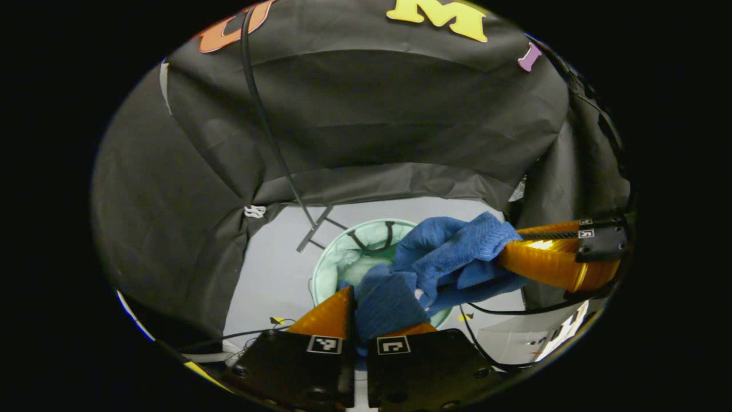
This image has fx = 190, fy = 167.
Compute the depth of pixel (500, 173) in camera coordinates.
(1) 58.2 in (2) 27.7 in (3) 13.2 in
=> 2
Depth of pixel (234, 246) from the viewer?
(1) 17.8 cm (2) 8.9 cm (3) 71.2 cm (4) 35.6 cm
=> 3
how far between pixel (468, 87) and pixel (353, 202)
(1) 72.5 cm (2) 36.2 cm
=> 1
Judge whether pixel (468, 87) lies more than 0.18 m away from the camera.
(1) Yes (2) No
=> 1
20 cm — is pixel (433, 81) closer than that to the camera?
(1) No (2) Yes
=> 1
